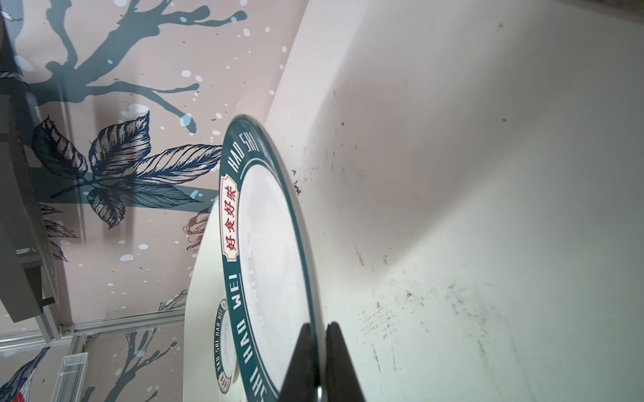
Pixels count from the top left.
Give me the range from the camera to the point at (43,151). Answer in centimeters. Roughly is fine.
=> 43 centimeters.
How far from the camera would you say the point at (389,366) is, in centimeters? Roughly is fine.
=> 21 centimeters.
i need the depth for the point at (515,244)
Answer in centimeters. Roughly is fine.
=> 14 centimeters.
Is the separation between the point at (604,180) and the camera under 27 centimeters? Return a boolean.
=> True
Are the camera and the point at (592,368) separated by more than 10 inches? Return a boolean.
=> False
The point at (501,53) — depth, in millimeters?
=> 156 millimeters.
